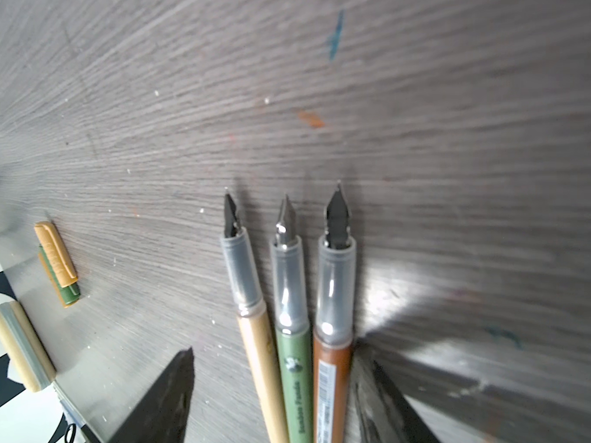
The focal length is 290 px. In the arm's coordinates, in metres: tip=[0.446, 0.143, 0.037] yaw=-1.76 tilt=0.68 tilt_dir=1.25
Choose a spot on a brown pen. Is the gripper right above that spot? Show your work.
Brown pen: at (337, 245)
Spot straight below the gripper: (284, 349)
Error right in the image ≈ 0.014 m
Error up in the image ≈ 0.040 m
Image right, in the arm's axes = (cos(yaw), sin(yaw)) = (cos(-1.76), sin(-1.76)) = (-0.188, -0.982)
Image up, in the arm's axes = (-sin(yaw), cos(yaw)) = (0.982, -0.188)
Move = error right * image right + error up * image up = 0.014 * (-0.188, -0.982) + 0.040 * (0.982, -0.188) = (0.037, -0.021) m
Target = tip + move = (0.446, 0.143) + (0.037, -0.021) = (0.483, 0.122) m
Distance to move = sqrt(0.037^2 + (-0.021)^2) = 0.043 m
Lined up (within 0.02 m)? 0.043 >= 0.02, so no
